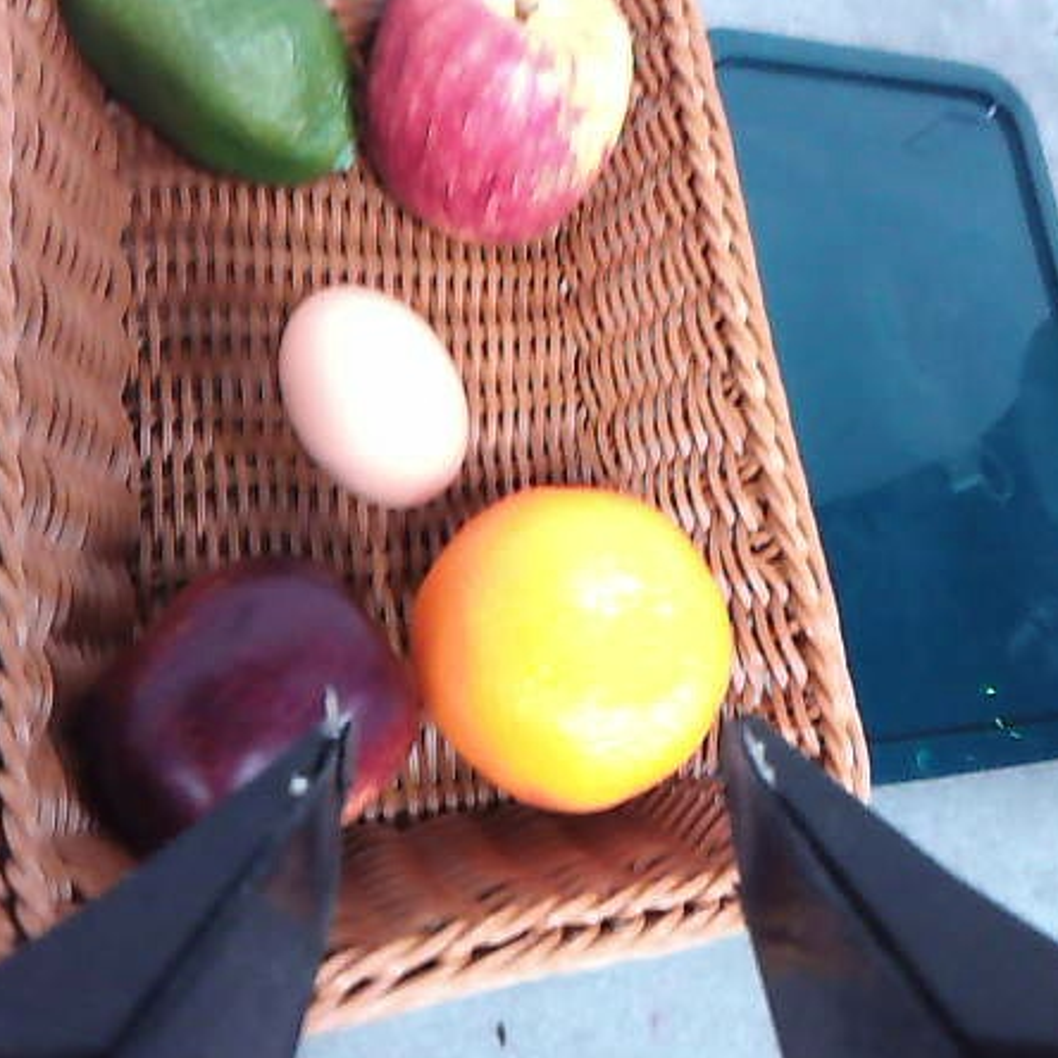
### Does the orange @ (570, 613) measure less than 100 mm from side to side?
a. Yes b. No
a. Yes

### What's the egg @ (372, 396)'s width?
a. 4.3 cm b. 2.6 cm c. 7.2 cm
a. 4.3 cm

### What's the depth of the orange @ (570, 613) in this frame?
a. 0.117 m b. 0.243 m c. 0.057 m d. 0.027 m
b. 0.243 m

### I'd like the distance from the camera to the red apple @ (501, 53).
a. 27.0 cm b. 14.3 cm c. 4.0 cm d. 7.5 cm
a. 27.0 cm

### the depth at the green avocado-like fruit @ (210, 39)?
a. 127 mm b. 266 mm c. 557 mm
b. 266 mm

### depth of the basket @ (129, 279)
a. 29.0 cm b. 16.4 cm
a. 29.0 cm

